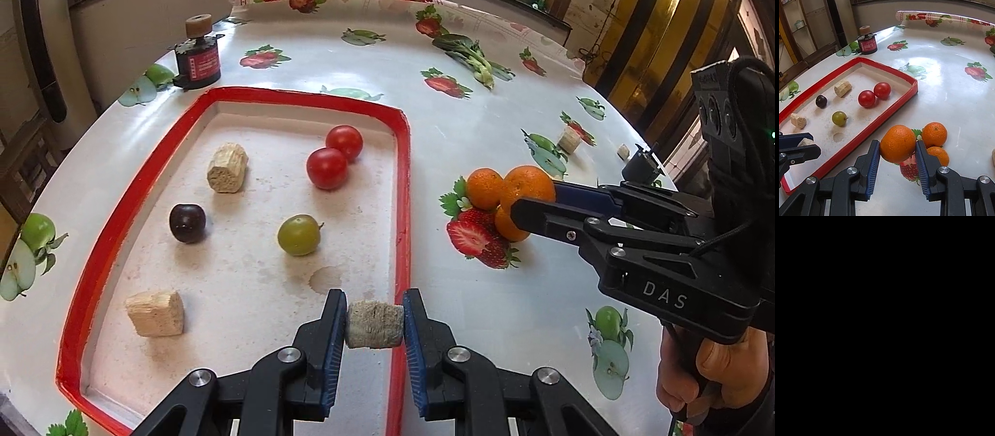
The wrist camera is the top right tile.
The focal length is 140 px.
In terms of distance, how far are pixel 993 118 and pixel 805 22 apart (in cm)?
217.9

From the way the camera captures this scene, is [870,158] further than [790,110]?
No

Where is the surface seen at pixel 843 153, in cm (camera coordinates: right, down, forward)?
(-6.2, 6.5, 18.4)

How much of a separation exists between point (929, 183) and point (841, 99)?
261 millimetres

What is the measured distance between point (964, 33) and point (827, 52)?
1.468 m

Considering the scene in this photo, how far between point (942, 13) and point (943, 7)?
865 millimetres

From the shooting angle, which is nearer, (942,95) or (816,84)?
(942,95)

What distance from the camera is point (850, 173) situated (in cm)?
7.6

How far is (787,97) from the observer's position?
347 millimetres

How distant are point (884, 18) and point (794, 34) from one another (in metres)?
1.293

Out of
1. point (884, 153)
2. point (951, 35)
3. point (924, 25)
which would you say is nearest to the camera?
point (884, 153)

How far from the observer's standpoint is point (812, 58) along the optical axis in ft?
4.552

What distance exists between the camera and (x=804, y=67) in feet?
5.046

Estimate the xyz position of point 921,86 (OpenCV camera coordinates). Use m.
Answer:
(0.070, -0.044, 0.278)

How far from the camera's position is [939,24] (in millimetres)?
477

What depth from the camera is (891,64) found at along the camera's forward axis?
14.14 inches

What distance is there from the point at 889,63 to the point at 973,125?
0.856 ft

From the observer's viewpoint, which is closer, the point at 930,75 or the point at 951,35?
the point at 930,75

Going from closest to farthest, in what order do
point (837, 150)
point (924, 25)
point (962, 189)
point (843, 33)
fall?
point (962, 189)
point (837, 150)
point (924, 25)
point (843, 33)

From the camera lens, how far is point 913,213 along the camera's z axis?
13.3 cm

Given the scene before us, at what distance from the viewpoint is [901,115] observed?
238 millimetres

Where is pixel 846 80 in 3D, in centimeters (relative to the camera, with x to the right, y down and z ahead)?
(-9.0, -6.0, 29.5)

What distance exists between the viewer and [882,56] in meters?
0.400
